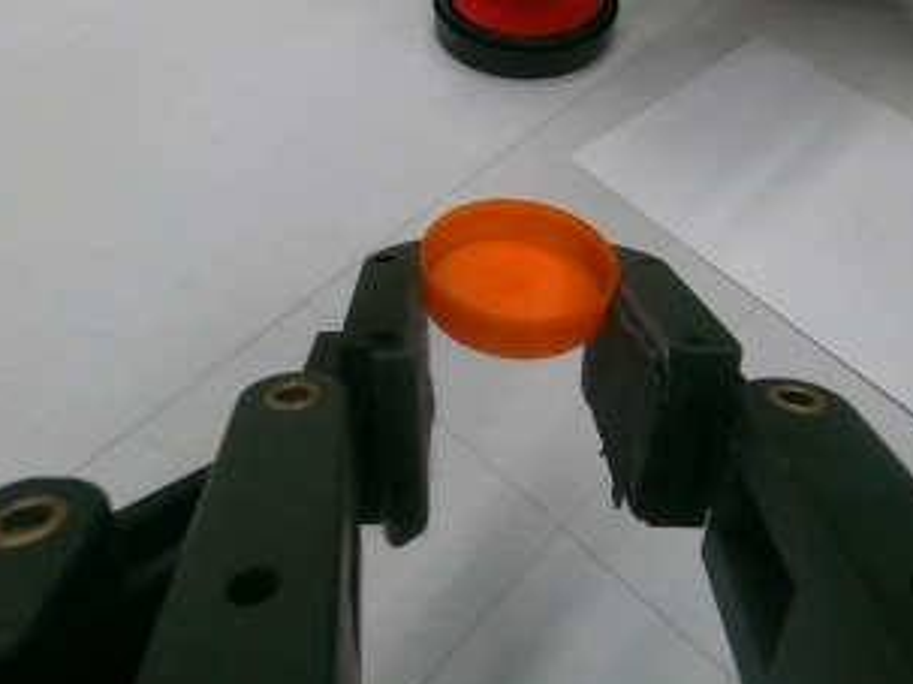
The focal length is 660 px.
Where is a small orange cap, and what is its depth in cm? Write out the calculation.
Pixel: (519, 278)
Opposite edges: (423, 278), (619, 278)
Span in pixels = 619 - 423 = 196 px
Actual span: about 3.1 cm
Depth = focal length * actual span / span in pixels = 660 * 3.1 / 196 = 10.4 cm
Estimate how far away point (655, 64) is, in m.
0.241
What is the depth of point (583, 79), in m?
0.235
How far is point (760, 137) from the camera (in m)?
0.220
